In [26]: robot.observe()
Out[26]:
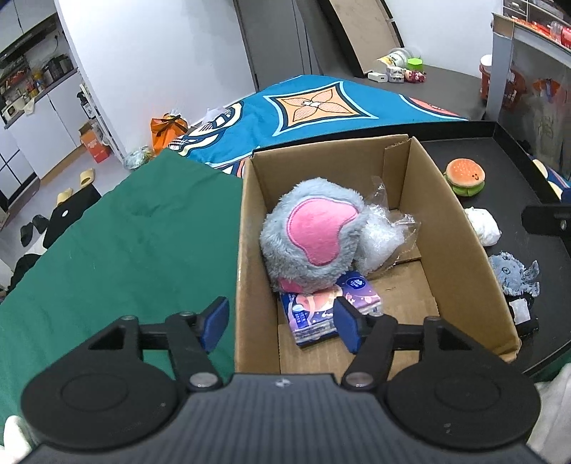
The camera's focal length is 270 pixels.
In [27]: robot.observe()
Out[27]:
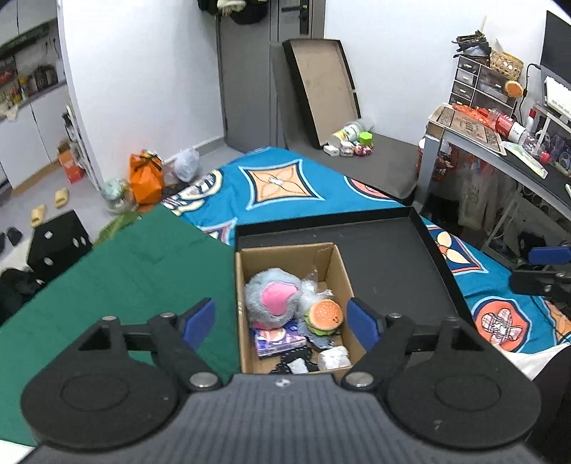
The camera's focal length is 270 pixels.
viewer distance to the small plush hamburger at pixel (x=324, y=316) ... 13.8 inches.
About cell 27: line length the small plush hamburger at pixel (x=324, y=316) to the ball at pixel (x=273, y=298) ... 2.9 inches.
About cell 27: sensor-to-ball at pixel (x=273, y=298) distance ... 13.9 inches.
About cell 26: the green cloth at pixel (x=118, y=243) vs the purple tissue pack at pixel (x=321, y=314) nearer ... The purple tissue pack.
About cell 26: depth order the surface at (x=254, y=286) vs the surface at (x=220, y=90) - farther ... The surface at (x=220, y=90).
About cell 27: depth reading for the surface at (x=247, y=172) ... 28.1 inches.
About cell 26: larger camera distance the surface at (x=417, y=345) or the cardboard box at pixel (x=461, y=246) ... The cardboard box at pixel (x=461, y=246).
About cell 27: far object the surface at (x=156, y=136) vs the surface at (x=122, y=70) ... The surface at (x=156, y=136).
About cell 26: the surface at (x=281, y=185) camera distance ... 9.4 inches.
